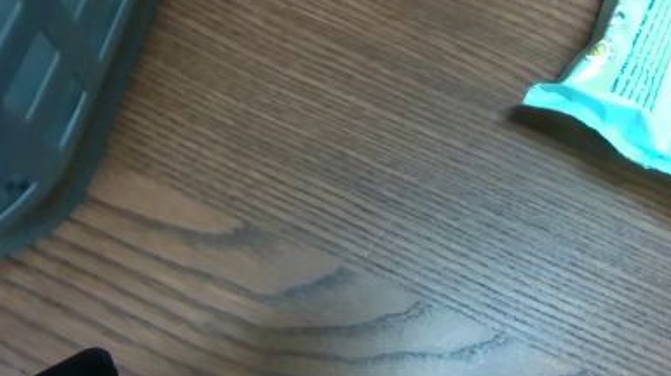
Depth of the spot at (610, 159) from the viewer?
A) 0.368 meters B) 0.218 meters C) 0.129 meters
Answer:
B) 0.218 meters
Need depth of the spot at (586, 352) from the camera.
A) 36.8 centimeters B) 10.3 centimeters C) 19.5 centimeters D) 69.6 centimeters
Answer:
C) 19.5 centimeters
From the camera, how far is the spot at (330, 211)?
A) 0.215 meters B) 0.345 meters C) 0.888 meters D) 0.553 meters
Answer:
A) 0.215 meters
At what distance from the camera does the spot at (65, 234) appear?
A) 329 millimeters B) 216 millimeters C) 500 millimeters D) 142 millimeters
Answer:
B) 216 millimeters
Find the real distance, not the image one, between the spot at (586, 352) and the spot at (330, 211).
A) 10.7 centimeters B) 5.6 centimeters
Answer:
A) 10.7 centimeters
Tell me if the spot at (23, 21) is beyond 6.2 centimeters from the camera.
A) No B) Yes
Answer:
B) Yes
